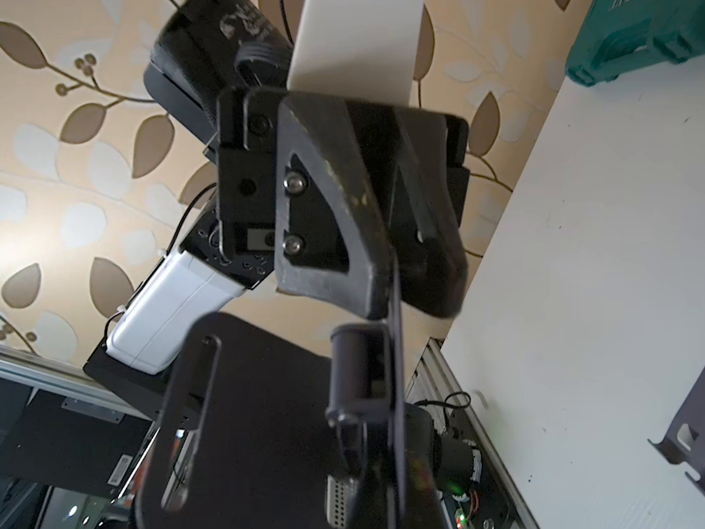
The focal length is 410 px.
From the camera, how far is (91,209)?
2.551 feet

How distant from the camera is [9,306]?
0.817 metres

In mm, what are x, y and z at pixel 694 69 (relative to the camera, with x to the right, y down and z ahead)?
(384, -204, 417)

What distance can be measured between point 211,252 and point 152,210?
22.28 inches

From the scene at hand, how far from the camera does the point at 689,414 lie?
29.5 cm

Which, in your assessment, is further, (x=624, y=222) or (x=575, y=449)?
(x=624, y=222)

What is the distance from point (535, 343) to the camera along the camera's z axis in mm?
538

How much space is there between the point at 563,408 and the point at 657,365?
4.85 inches

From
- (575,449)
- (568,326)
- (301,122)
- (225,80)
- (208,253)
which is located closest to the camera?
(301,122)

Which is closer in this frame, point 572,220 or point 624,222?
point 624,222

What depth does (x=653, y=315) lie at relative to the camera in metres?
0.372

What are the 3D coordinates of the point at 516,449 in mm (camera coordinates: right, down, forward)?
(208, 216, 507)

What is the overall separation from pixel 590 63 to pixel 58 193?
2.890 ft

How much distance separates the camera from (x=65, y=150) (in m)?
0.751

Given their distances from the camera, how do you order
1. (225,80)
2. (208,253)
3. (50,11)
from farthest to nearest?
1. (50,11)
2. (208,253)
3. (225,80)

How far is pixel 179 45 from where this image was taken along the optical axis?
222 mm

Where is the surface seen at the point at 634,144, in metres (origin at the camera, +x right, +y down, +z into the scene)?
(0.351, -0.139, 0.473)

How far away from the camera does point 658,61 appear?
451 mm

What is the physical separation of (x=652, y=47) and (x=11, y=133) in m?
0.954

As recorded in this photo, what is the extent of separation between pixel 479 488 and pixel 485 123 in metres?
0.579

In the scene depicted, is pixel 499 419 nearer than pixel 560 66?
Yes

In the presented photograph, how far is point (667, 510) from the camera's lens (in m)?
0.308

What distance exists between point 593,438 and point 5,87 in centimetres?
96.3
